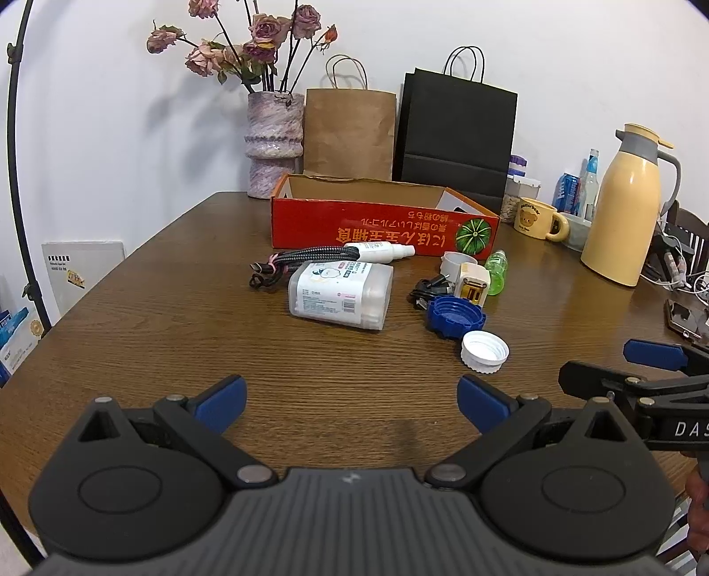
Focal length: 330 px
### Who's closer to the camera, the cream charger cube at pixel (473, 287) or the white cap at pixel (484, 352)?
A. the cream charger cube
B. the white cap
B

### Which object lies further away from the lens, the bear mug at pixel (539, 218) or the white spray bottle at pixel (376, 250)?
A. the bear mug
B. the white spray bottle
A

### Estimate depth: the yellow thermos at pixel (624, 212).
A. 43.6 cm
B. 9.3 cm
C. 20.2 cm
A

### Less than 100 cm from the camera: is that where the flower vase at pixel (275, 141) is?
A. No
B. Yes
B

